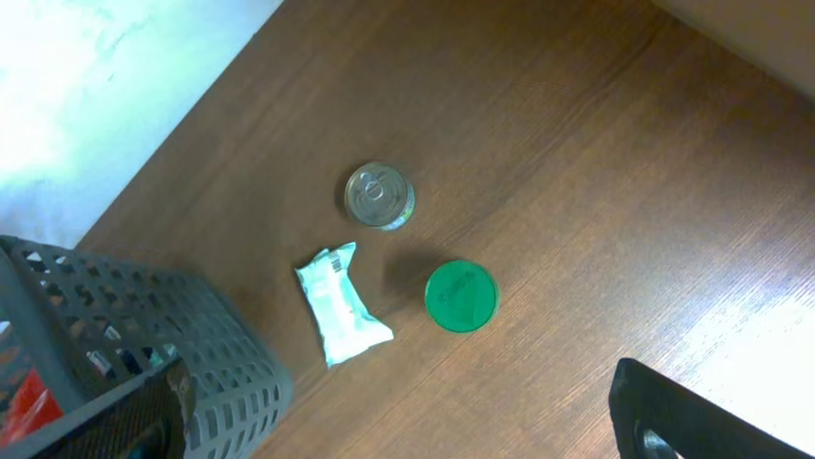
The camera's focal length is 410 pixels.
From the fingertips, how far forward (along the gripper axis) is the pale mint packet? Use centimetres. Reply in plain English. Roughly 29.3 cm ahead of the tips.
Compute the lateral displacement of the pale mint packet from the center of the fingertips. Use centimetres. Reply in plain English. That's 5.9 cm left.
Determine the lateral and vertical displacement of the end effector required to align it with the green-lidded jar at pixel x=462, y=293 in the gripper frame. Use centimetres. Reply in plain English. Move 5.2 cm right and 13.8 cm down.
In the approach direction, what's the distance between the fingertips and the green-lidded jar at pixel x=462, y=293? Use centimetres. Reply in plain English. 24.5 cm in the pointing direction.
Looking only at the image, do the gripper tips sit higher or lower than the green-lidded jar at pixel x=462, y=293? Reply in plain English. The gripper tips are lower in the image.
